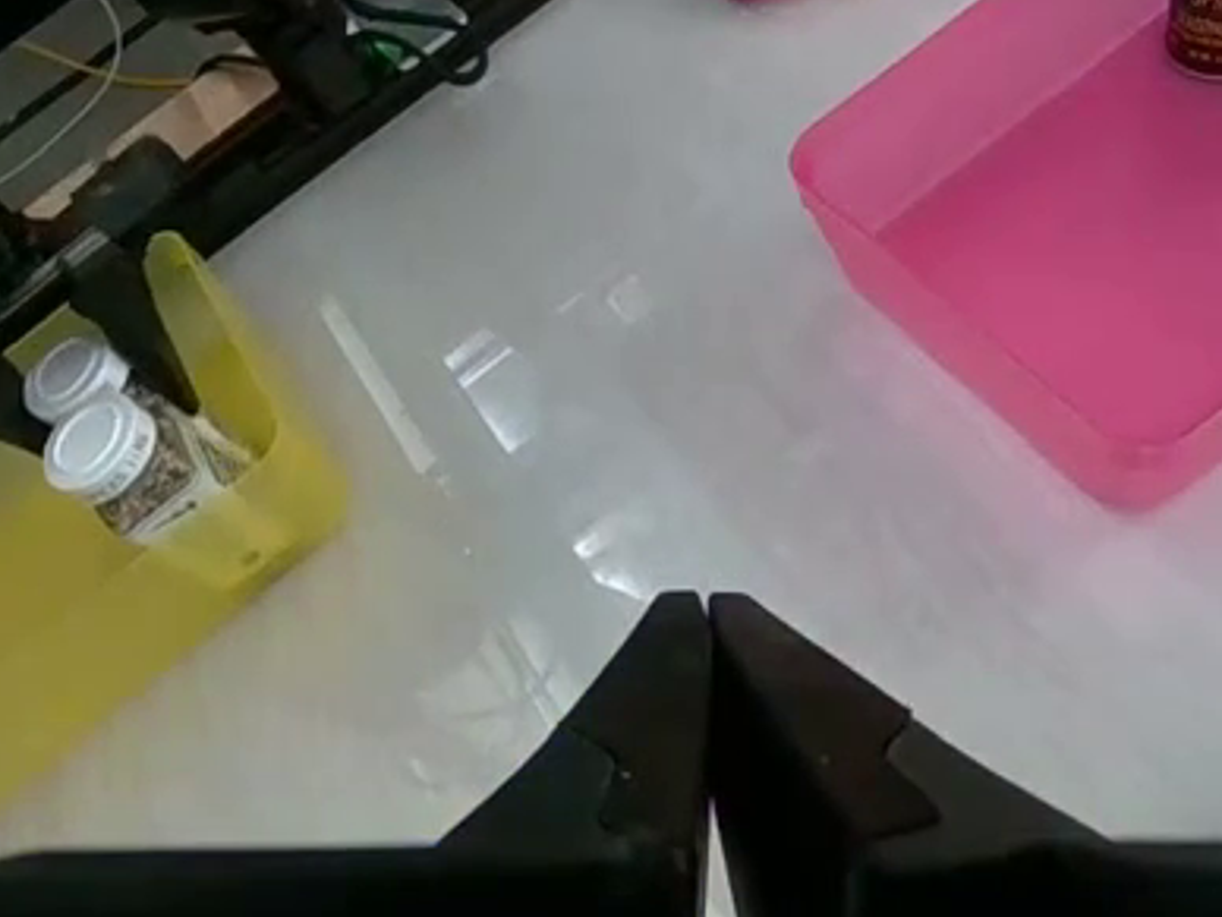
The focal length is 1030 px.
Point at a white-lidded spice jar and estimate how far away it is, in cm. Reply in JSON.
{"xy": [127, 461], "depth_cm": 39.5}
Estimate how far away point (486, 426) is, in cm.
47.5
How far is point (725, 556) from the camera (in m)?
0.400
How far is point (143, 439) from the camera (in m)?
0.399
